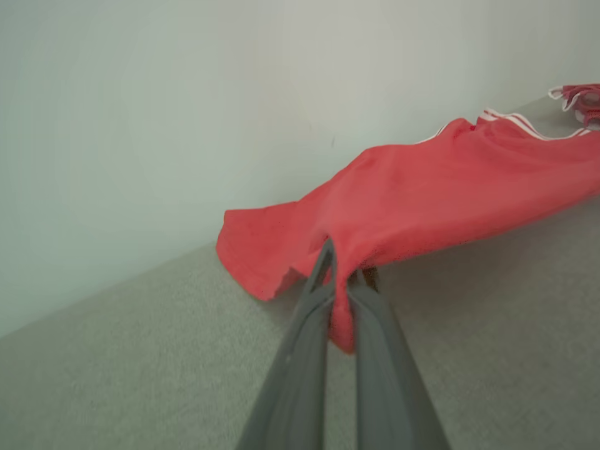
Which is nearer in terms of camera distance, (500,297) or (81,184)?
(500,297)

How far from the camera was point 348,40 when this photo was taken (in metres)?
0.47

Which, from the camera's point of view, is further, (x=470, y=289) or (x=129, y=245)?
(x=129, y=245)

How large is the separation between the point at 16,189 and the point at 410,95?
60.6 centimetres

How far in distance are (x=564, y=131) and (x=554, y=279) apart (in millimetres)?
287

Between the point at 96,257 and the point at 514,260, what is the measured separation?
0.53 meters

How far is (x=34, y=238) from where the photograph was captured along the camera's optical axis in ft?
1.41

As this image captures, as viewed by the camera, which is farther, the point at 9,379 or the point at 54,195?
the point at 54,195

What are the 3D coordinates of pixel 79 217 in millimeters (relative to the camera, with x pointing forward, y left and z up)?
(442, 299, 9)

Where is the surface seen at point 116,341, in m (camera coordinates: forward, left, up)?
(0.268, 0.155, -0.099)

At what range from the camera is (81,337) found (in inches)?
11.28

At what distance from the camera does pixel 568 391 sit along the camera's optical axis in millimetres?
144

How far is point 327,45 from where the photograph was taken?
18.30 inches

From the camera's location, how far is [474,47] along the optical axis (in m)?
0.55

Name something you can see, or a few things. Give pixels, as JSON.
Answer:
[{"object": "garment", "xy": [450, 187]}]

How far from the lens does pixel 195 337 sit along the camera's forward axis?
0.24 metres

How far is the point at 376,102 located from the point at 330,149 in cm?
11.6

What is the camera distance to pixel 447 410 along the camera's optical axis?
155 mm
